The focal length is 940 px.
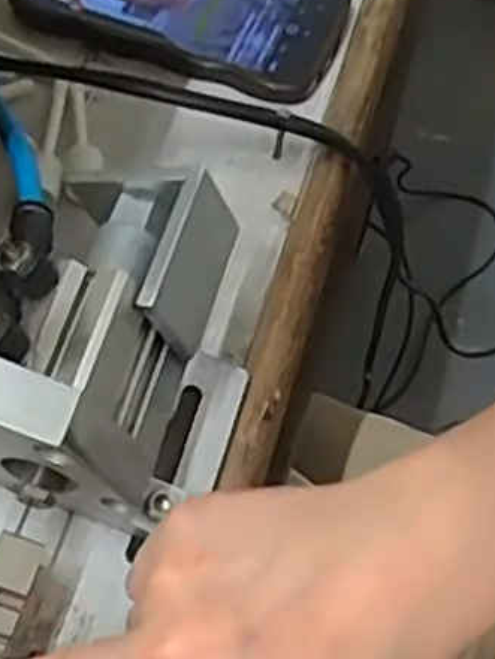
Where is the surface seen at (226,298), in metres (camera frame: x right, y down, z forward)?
(-0.010, -0.014, 0.434)

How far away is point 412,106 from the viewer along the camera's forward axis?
1492mm

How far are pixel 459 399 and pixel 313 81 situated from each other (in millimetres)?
767

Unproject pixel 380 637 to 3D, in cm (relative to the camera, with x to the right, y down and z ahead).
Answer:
(3.4, 7.8, 23.2)

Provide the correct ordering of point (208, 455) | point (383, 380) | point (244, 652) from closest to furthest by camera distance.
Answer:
1. point (244, 652)
2. point (208, 455)
3. point (383, 380)

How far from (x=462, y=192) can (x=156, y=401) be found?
1134 millimetres

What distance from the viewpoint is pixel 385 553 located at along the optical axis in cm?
23.9

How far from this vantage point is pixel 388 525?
24.1 cm

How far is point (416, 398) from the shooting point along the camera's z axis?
118.8cm

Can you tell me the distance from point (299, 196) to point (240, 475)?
0.480 ft

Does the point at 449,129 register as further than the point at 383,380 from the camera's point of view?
Yes

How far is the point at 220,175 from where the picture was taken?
0.46 metres

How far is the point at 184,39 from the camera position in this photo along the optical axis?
0.49 metres

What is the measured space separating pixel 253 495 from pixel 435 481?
4.9cm

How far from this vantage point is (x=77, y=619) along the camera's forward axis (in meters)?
0.33

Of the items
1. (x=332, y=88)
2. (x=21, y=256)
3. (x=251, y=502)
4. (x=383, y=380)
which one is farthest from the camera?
(x=383, y=380)

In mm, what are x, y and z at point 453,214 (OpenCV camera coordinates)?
(296, -163, 1369)

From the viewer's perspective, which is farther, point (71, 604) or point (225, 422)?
point (225, 422)

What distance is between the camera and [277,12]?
50.5 centimetres

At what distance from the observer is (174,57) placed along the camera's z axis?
1.609ft

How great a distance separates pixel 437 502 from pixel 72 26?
0.36 meters

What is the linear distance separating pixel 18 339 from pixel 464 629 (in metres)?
0.16

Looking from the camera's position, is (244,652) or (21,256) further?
(21,256)
